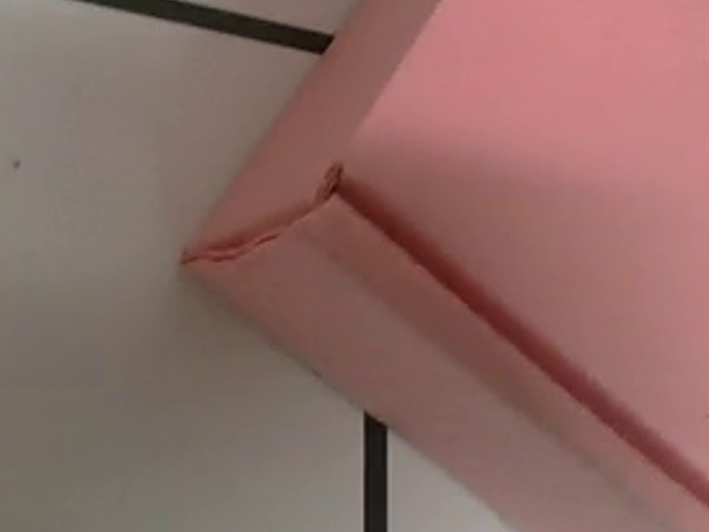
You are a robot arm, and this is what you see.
Input: What is the depth value of the box at pixel column 692, row 89? Give it in meters. A rough figure will do.
Output: 0.14
Input: delta depth the spot at column 141, row 530 vs the spot at column 393, row 190? Give it in meters. A rough figure will do.
Output: 0.02
Input: How far is the spot at column 442, row 206 away from the box at pixel column 692, row 89? Give it in meters. A rough figure will do.
Output: 0.05
